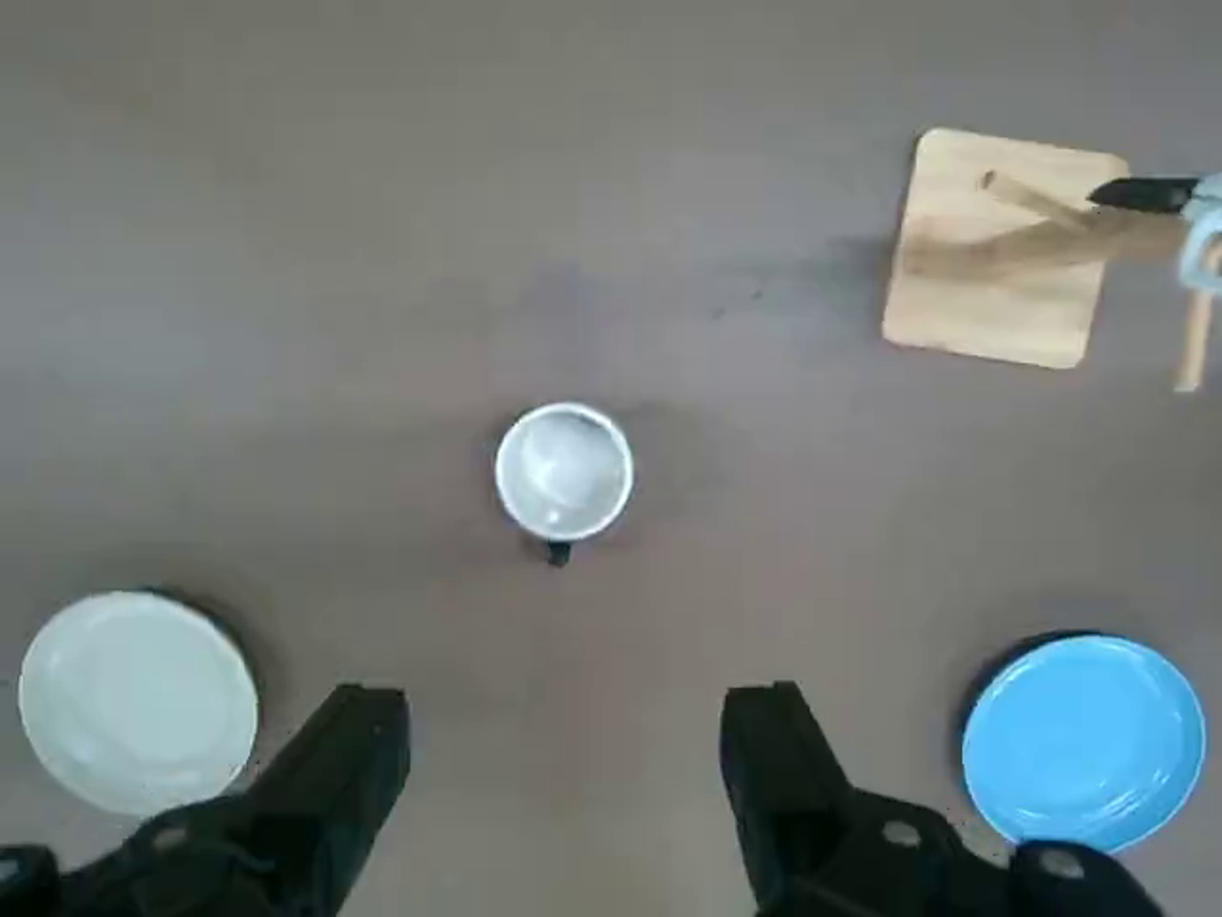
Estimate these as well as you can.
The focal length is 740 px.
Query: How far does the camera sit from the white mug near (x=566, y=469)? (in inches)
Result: 22.4in
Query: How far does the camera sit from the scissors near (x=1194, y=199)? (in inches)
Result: 13.1in
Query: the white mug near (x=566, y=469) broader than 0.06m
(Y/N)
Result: Y
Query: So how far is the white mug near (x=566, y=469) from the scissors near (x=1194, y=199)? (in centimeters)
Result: 40.2cm
